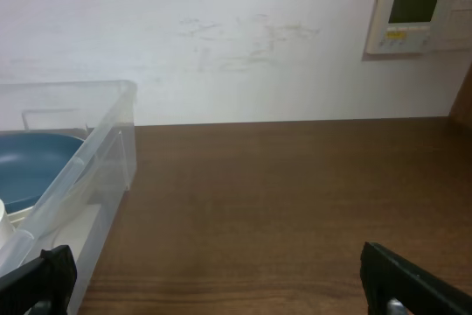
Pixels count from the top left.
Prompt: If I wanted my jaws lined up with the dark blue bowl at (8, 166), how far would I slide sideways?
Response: left by 11.6 inches

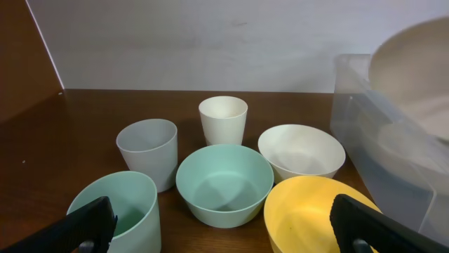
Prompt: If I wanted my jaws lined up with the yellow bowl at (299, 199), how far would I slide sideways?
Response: right by 3.6 inches

